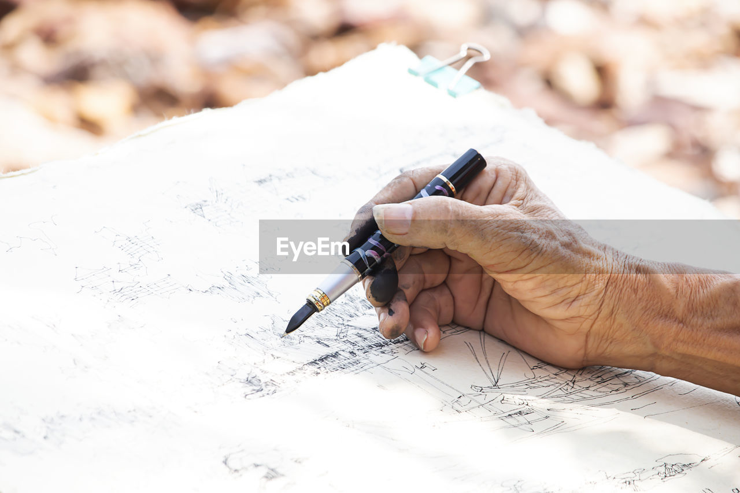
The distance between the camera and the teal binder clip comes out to 585 millimetres.
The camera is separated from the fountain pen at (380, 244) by 397 millimetres.
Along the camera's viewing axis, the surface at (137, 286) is 396 millimetres out.
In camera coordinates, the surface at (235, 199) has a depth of 459 millimetres.
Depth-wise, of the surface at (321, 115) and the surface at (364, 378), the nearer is the surface at (364, 378).
